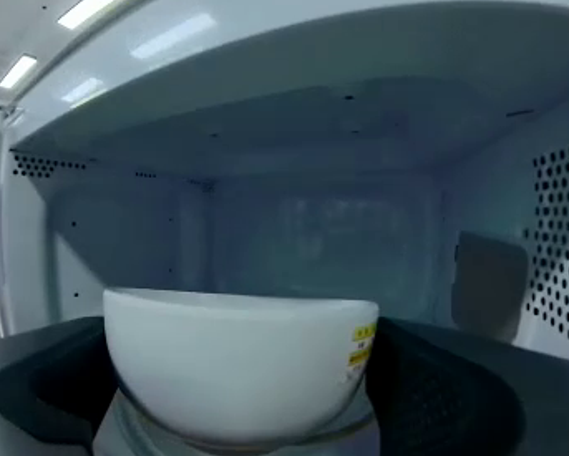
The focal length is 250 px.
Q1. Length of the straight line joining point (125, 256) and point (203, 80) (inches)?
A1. As the crow flies, point (125, 256) to point (203, 80) is 8.7 in.

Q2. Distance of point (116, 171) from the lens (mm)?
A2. Point (116, 171) is at a depth of 196 mm.

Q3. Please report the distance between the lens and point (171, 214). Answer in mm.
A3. In this image, the depth of point (171, 214) is roughly 286 mm.

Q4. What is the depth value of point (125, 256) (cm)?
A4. The estimated depth of point (125, 256) from the camera is 22.2 cm.

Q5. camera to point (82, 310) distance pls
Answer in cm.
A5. From the viewpoint of this photo, point (82, 310) is 17.4 cm away.

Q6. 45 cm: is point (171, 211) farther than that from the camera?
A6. No

